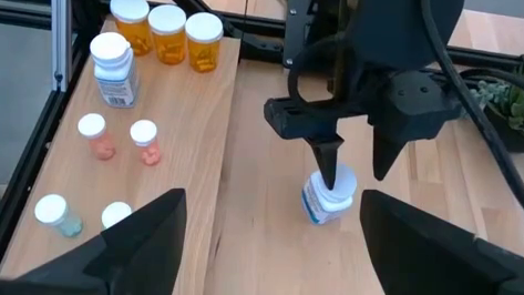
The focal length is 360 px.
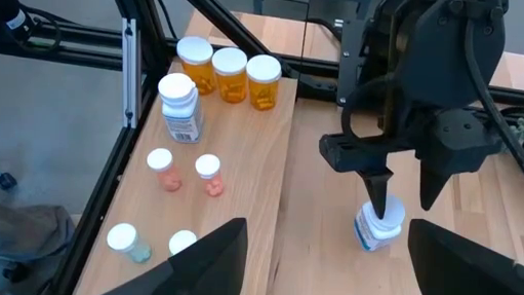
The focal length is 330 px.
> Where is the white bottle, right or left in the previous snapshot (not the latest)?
left
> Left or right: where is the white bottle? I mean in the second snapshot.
left
